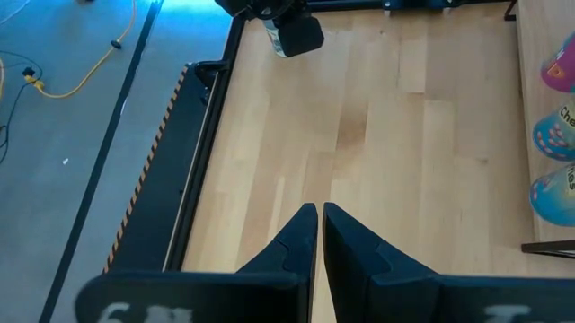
Side offset from my fingertips to the black divider bar located at (548, 248) in millimetres? -> 299 to the right
Ignoring left-right and up-down, how far ahead of the fingers along the gripper's pointing direction is the black divider bar located at (548, 248) in millimetres? -> 193
How big a vertical shift, in the gripper's own frame, aims the gripper at the black divider bar located at (548, 248) in millimetres? -> 158 down
